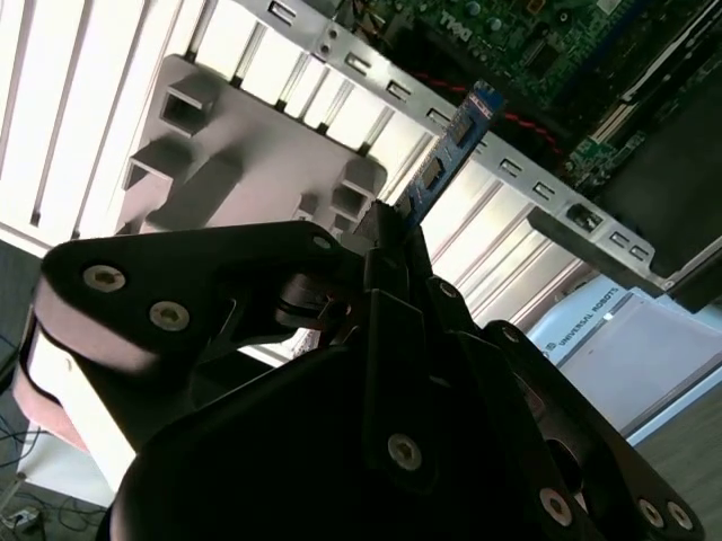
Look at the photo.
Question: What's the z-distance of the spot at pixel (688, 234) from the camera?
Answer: Approx. 26.7 centimetres

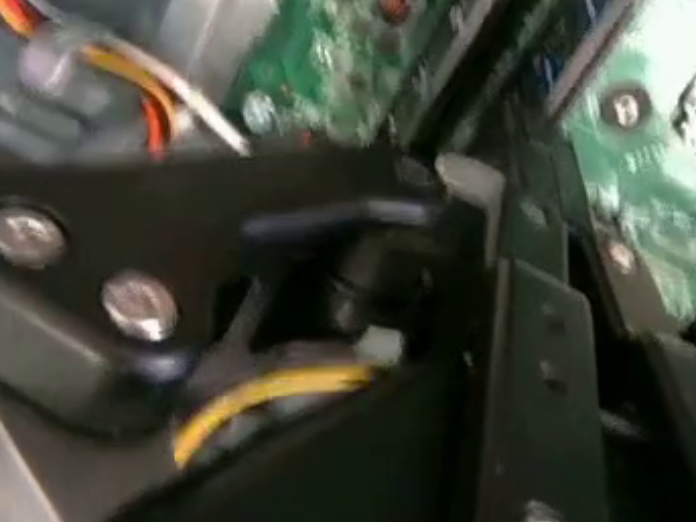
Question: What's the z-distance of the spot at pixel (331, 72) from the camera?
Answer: Approx. 18.3 centimetres

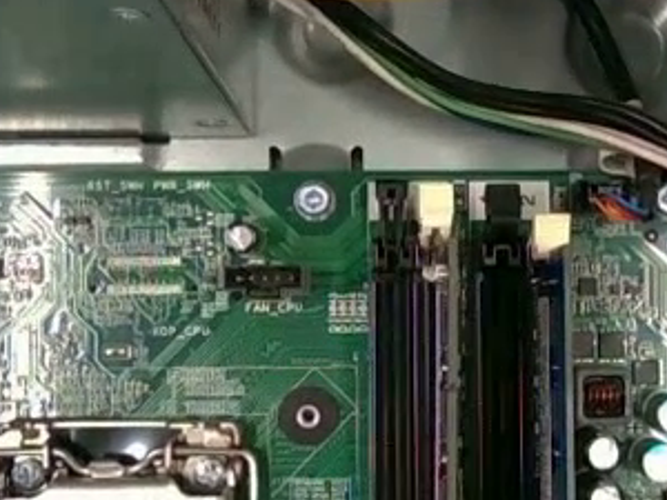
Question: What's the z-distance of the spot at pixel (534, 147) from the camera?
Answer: Approx. 18.4 centimetres

